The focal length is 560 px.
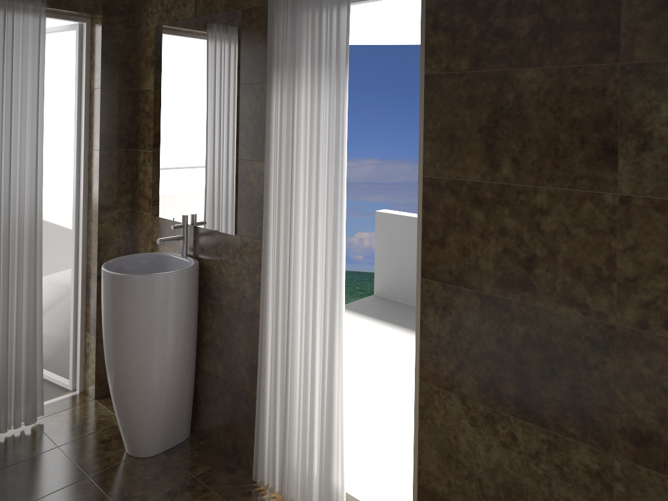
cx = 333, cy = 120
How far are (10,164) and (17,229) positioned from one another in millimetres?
345

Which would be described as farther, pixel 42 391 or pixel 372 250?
pixel 372 250

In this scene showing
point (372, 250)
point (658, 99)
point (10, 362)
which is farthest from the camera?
point (372, 250)

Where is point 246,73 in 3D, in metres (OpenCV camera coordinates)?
(-0.41, -0.22, 2.65)

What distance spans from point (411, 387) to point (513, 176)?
2305 mm

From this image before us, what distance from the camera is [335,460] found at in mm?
2198

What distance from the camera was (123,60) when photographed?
10.9ft

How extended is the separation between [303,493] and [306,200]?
1.18 meters

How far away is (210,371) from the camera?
2811mm

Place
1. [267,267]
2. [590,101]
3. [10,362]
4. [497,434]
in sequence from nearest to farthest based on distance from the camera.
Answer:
[590,101] → [497,434] → [267,267] → [10,362]

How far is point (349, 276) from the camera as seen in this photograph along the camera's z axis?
1674 centimetres

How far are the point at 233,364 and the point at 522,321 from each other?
153 cm

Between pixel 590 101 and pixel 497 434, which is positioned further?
pixel 497 434

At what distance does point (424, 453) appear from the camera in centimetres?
195

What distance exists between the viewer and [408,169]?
16485 millimetres

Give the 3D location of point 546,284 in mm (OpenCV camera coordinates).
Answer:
(630, 486, 1671)

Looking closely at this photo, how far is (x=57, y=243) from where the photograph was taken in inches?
136

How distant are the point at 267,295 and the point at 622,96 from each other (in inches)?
64.7

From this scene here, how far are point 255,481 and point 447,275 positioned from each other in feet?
4.61

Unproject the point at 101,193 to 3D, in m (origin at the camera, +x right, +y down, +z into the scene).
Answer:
(-1.34, 0.42, 3.24)

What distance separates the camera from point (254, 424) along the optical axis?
2.57m

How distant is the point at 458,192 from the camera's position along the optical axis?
6.16 ft

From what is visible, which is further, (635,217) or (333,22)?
(333,22)
